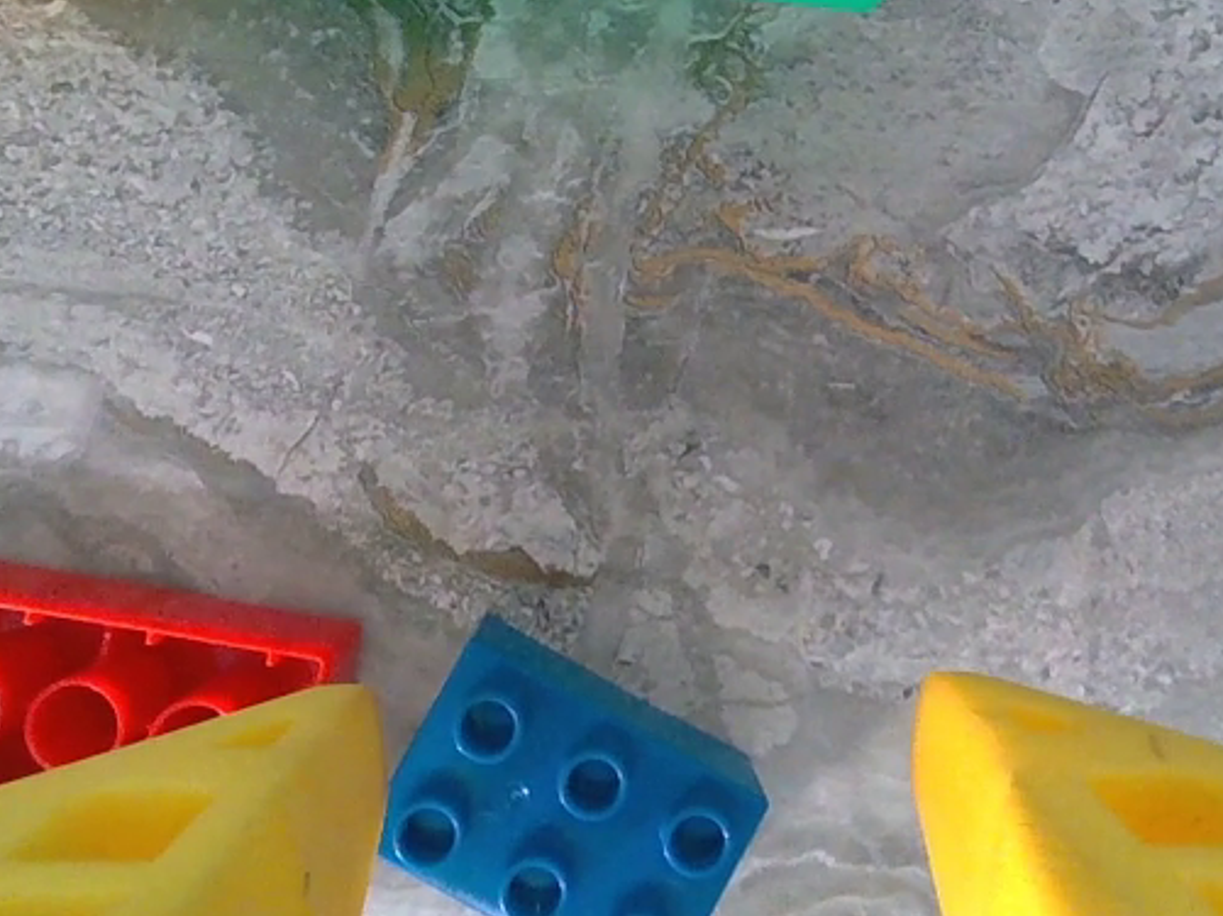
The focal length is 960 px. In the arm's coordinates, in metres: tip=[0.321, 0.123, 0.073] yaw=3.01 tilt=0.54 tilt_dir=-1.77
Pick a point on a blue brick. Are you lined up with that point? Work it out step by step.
Blue brick: pixel (570, 795)
Going straight down, the gripper lands at: (636, 626)
Offset right in the picture ≈ -0.010 m
Offset up in the picture ≈ -0.018 m
Picture right, in the arm's axes = (cos(yaw), sin(yaw)) = (cos(3.01), sin(3.01)) = (-0.991, 0.131)
Picture up, in the arm's axes = (-sin(yaw), cos(yaw)) = (-0.131, -0.991)
Move = offset right · picture right + offset up · picture up = -0.010 · (-0.991, 0.131) + (-0.018) · (-0.131, -0.991) = (0.012, 0.017) m
Goal = tip + move = (0.321, 0.123) + (0.012, 0.017) = (0.333, 0.140) m
Length of the move = √(0.012² + 0.017²) = 0.021 m
Lined up (within 0.02 m)? 0.021 ≥ 0.02, so no
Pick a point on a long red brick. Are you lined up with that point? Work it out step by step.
Long red brick: pixel (79, 672)
Going straight down, the gripper lands at: (636, 626)
Offset right in the picture ≈ -0.076 m
Offset up in the picture ≈ -0.002 m
Picture right, in the arm's axes = (cos(yaw), sin(yaw)) = (cos(3.01), sin(3.01)) = (-0.991, 0.131)
Picture up, in the arm's axes = (-sin(yaw), cos(yaw)) = (-0.131, -0.991)
Move = offset right · picture right + offset up · picture up = -0.076 · (-0.991, 0.131) + (-0.002) · (-0.131, -0.991) = (0.076, -0.008) m
Goal = tip + move = (0.321, 0.123) + (0.076, -0.008) = (0.397, 0.115) m
Length of the move = √(0.076² + (-0.008)²) = 0.076 m
Lined up (within 0.02 m)? 0.076 ≥ 0.02, so no
